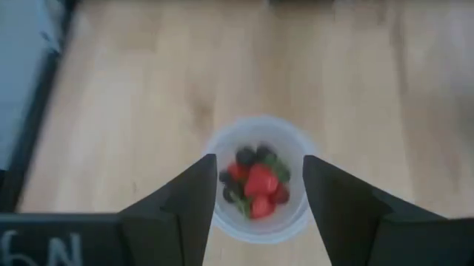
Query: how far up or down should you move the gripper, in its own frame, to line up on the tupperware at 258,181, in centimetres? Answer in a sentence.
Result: Seen from the wrist camera, the tupperware at 258,181 sits off the gripper axis vertically, at 7.7 centimeters down.
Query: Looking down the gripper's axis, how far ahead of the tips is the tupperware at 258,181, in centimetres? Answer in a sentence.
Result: In the gripper's forward direction, the gap from the tips to the tupperware at 258,181 measures 11.7 centimeters.
